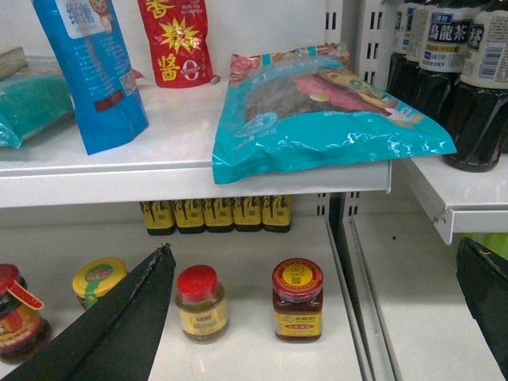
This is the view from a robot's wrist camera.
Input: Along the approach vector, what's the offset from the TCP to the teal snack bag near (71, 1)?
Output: About 263 millimeters
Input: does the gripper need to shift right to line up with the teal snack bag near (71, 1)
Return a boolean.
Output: False
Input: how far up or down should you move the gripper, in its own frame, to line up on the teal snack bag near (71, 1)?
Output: 54 millimeters up
